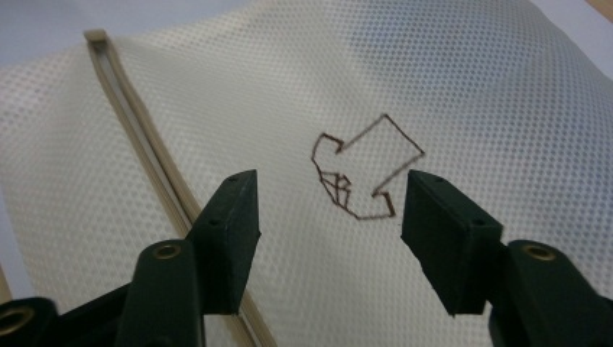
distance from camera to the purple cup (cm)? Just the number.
Not in this picture.
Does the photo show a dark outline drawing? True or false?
True.
